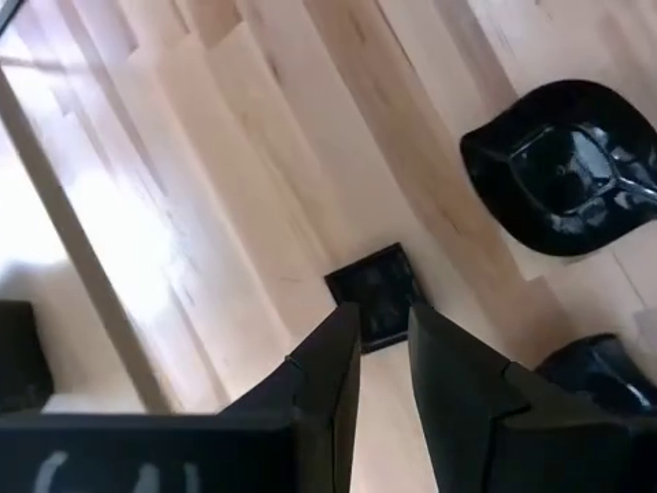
The scene depth at the small black square plate at (x=374, y=285) is 302 mm.
The vector from the small black square plate at (x=374, y=285) to the spot at pixel (x=422, y=148) has a length of 96 mm.
From the spot at pixel (x=419, y=334) to the spot at pixel (x=184, y=192) it is 316 mm.
Measured from the camera, the spot at pixel (x=357, y=254) is 313 mm away.
The actual distance between the spot at pixel (x=565, y=54) and the spot at pixel (x=555, y=201) is close to 82 mm.
The depth of the spot at pixel (x=419, y=334) is 92 mm.
In camera coordinates, the spot at pixel (x=530, y=255) has a depth of 263 mm.
Checking the spot at pixel (x=422, y=148) against the spot at pixel (x=565, y=54), the farther from the camera turns out to be the spot at pixel (x=422, y=148).
